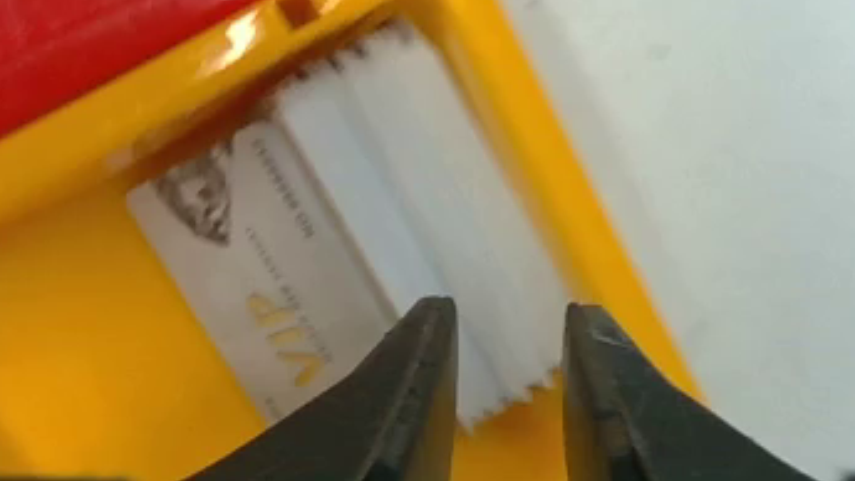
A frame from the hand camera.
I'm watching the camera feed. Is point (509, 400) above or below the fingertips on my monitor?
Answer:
Point (509, 400) appears below the fingertips in the photo.
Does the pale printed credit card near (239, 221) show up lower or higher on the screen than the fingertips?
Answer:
In the camera image, the pale printed credit card near (239, 221) appears higher than the fingertips.
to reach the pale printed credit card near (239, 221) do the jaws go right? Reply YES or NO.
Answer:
NO
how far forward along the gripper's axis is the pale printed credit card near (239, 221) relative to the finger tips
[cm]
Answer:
It's 6.4 centimetres.
